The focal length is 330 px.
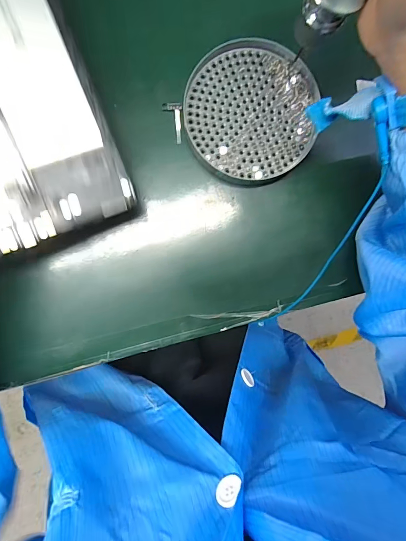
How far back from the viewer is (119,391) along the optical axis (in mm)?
355

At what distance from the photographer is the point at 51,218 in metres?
0.222

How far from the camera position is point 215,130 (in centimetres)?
28.5

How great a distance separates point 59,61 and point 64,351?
0.742ft

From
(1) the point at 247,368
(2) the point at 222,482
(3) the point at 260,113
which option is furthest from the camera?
(1) the point at 247,368

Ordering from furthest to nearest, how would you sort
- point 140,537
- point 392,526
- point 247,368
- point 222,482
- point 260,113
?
point 247,368
point 260,113
point 222,482
point 140,537
point 392,526

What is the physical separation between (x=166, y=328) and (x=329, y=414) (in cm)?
16.7

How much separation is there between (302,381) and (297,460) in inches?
5.03

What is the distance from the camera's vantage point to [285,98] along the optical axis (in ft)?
0.944

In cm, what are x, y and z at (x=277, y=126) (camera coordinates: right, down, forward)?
(6.4, -12.6, 28.8)

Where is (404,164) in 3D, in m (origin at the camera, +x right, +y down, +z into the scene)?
(0.121, -0.064, 0.199)

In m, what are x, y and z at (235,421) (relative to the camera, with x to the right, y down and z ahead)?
(0.028, 0.131, 0.288)

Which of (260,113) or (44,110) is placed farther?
(260,113)

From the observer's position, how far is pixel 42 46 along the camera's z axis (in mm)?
218

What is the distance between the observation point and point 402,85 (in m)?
0.186

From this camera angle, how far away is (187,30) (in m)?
0.292

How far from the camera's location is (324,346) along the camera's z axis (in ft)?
3.384

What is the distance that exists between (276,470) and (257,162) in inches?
9.49

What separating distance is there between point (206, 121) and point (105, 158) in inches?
4.07

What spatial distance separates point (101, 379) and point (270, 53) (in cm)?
36.8

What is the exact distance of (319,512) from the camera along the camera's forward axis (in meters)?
0.198

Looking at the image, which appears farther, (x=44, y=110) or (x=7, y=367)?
(x=7, y=367)

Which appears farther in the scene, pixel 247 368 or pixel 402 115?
pixel 247 368
